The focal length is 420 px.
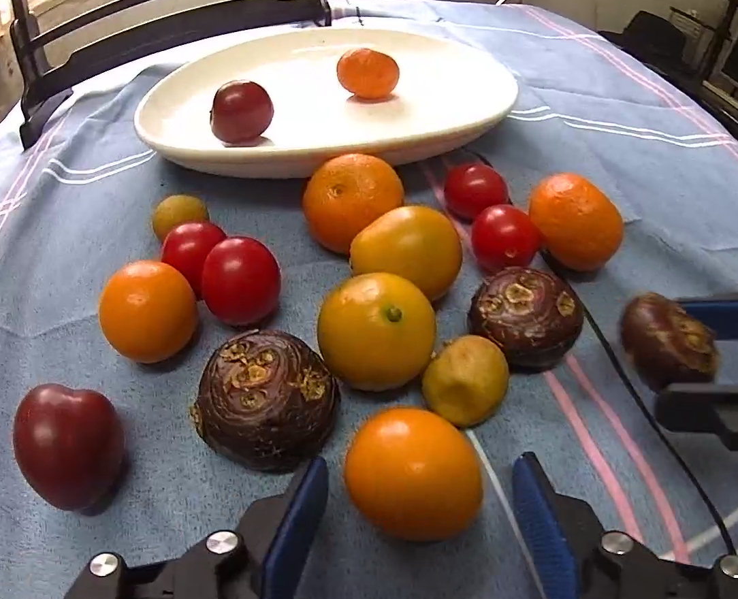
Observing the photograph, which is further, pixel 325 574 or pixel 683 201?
pixel 683 201

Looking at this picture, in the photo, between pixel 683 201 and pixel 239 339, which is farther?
pixel 683 201

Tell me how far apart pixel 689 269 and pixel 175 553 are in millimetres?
259

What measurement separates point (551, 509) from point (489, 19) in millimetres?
681

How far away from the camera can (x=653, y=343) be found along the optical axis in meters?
0.10

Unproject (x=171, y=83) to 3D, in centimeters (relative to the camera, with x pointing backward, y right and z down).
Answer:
(-26.7, -15.5, -17.0)

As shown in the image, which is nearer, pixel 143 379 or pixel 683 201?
pixel 143 379

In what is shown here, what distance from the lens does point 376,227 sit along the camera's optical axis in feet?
0.49

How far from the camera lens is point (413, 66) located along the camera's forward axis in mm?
320

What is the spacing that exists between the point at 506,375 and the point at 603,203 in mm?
95

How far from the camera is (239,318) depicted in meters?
0.15

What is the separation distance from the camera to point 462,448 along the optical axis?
100mm

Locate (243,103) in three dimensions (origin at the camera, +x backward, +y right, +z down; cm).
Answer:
(-21.0, -7.2, -11.1)

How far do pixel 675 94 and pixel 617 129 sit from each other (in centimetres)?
20.8

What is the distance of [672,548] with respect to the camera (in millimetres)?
93

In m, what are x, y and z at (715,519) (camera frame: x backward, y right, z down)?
(-0.096, 0.124, 0.075)

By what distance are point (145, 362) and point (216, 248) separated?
0.05m

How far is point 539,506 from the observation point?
0.272 ft

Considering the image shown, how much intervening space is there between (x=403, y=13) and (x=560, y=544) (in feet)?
2.13

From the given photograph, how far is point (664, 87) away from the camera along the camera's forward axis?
0.38 metres

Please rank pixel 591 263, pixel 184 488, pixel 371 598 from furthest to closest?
1. pixel 591 263
2. pixel 184 488
3. pixel 371 598

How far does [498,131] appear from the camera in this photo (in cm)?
26.4

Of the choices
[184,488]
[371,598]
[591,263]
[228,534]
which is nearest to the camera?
[228,534]
